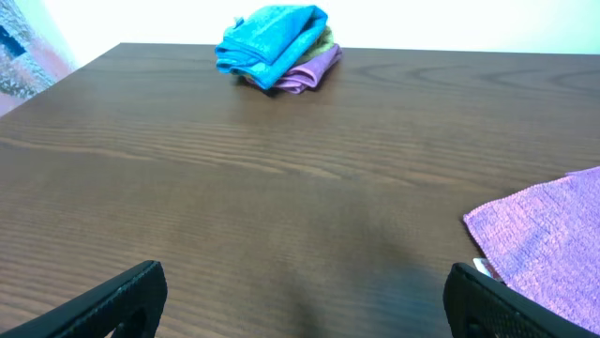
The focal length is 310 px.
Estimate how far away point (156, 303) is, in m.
0.091
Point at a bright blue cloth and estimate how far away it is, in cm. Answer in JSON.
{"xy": [267, 41], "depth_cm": 40.0}
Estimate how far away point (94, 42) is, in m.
0.711
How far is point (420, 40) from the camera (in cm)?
56.4
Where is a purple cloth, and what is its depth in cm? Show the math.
Location: (301, 78)
Opposite edges: (305, 63), (317, 85)
Span in the image = sqrt((317 - 305)**2 + (85 - 63)**2) = 25 px
Actual span ~ 3.5 cm
Distance from the camera = focal length * actual span / span in the image = 310 * 3.5 / 25 = 43.4 cm
